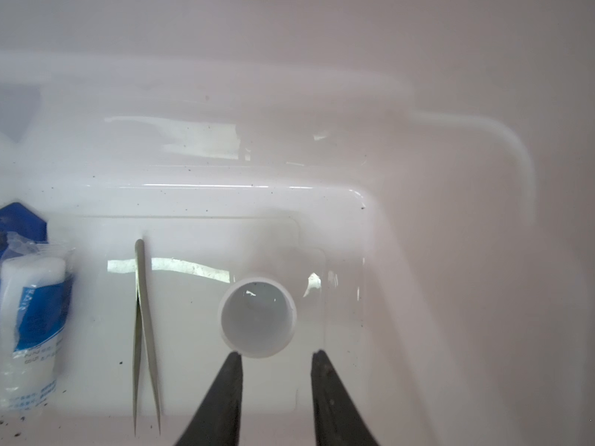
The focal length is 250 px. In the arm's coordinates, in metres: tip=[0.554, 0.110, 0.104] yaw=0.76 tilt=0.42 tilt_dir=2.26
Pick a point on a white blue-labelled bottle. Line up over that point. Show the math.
White blue-labelled bottle: at (28, 328)
Going straight down, the gripper lands at: (268, 293)
Gap right in the picture ≈ -0.143 m
Gap up in the picture ≈ -0.009 m
Picture right, in the arm's axes = (cos(yaw), sin(yaw)) = (cos(0.76), sin(0.76)) = (0.725, 0.689)
Picture up, in the arm's axes = (-sin(yaw), cos(yaw)) = (-0.689, 0.725)
Move = gap right × picture right + gap up × picture up = -0.143 × (0.725, 0.689) + (-0.009) × (-0.689, 0.725) = (-0.097, -0.105) m
Goal = tip + move = (0.554, 0.110) + (-0.097, -0.105) = (0.457, 0.005) m
Distance to move = √((-0.097)² + (-0.105)²) = 0.143 m
Lined up to begin with (within 0.02 m)? 0.143 ≥ 0.02, so no
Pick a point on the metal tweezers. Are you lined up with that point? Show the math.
Metal tweezers: at (144, 328)
Going straight down, the gripper lands at: (268, 293)
Gap right in the picture ≈ -0.088 m
Gap up in the picture ≈ -0.021 m
Picture right, in the arm's axes = (cos(yaw), sin(yaw)) = (cos(0.76), sin(0.76)) = (0.725, 0.689)
Picture up, in the arm's axes = (-sin(yaw), cos(yaw)) = (-0.689, 0.725)
Move = gap right × picture right + gap up × picture up = -0.088 × (0.725, 0.689) + (-0.021) × (-0.689, 0.725) = (-0.049, -0.076) m
Goal = tip + move = (0.554, 0.110) + (-0.049, -0.076) = (0.505, 0.034) m
Distance to move = √((-0.049)² + (-0.076)²) = 0.090 m
Lined up (within 0.02 m)? 0.090 ≥ 0.02, so no
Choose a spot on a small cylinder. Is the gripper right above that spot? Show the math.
Small cylinder: at (15, 228)
Going straight down, the gripper lands at: (268, 293)
Gap right in the picture ≈ -0.167 m
Gap up in the picture ≈ 0.047 m
Picture right, in the arm's axes = (cos(yaw), sin(yaw)) = (cos(0.76), sin(0.76)) = (0.725, 0.689)
Picture up, in the arm's axes = (-sin(yaw), cos(yaw)) = (-0.689, 0.725)
Move = gap right × picture right + gap up × picture up = -0.167 × (0.725, 0.689) + 0.047 × (-0.689, 0.725) = (-0.153, -0.081) m
Goal = tip + move = (0.554, 0.110) + (-0.153, -0.081) = (0.401, 0.029) m
Distance to move = √((-0.153)² + (-0.081)²) = 0.173 m
Lined up (within 0.02 m)? 0.173 ≥ 0.02, so no
